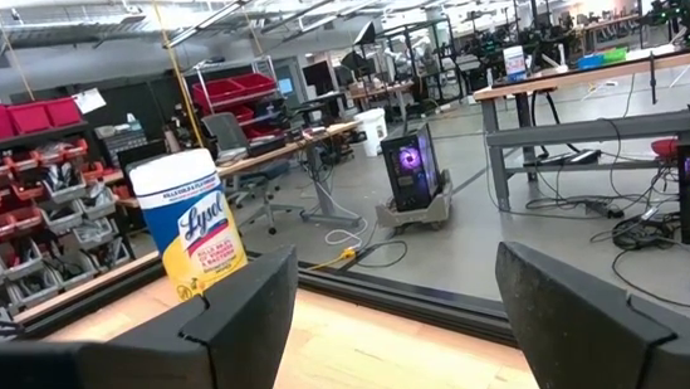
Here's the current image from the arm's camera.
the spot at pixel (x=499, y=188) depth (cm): 258
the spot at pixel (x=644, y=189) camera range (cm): 232
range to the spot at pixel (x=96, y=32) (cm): 433
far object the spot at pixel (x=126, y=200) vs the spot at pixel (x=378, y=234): spot at pixel (x=378, y=234)
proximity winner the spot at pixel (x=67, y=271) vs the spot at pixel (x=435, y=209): spot at pixel (x=67, y=271)
